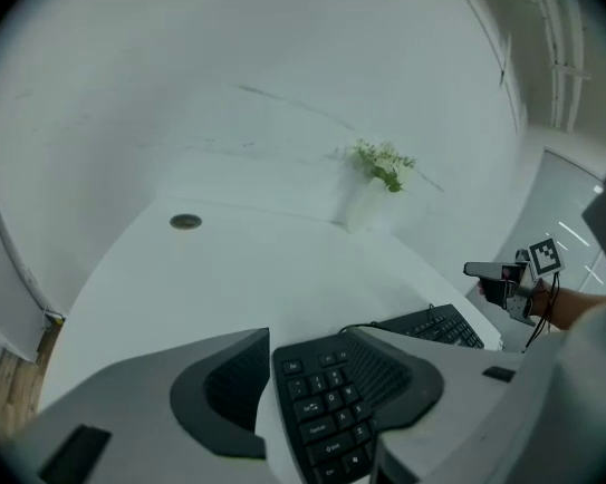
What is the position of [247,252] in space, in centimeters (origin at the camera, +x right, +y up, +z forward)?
(-10.7, -2.0, 31.5)

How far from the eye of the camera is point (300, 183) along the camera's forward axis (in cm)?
48.5

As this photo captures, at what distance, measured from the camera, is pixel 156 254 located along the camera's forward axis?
0.227 m

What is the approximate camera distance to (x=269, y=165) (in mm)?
429

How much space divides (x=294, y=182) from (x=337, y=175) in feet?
0.471

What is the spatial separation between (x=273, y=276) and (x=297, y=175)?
312 millimetres

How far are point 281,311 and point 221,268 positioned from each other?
0.121 meters

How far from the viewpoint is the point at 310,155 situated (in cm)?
44.8

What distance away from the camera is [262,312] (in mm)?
220

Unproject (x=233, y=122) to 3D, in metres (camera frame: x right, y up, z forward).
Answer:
(-0.169, 0.289, 0.342)

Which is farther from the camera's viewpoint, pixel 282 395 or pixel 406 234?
pixel 406 234

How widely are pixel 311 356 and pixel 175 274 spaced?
217 millimetres

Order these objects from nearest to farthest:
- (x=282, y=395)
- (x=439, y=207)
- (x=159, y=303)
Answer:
1. (x=282, y=395)
2. (x=159, y=303)
3. (x=439, y=207)

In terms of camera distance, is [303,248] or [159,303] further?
[303,248]

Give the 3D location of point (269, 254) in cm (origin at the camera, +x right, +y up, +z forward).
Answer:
(-6.7, -2.6, 33.1)

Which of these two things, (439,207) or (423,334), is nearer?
(423,334)

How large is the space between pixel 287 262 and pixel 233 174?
0.913 feet

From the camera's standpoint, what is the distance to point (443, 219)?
0.871m

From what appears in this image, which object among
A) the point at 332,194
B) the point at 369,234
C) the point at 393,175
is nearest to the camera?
the point at 393,175

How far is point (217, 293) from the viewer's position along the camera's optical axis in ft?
0.716

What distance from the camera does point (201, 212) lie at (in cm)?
37.6

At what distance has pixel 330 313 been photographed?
255 mm

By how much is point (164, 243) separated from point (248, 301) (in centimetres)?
18.8
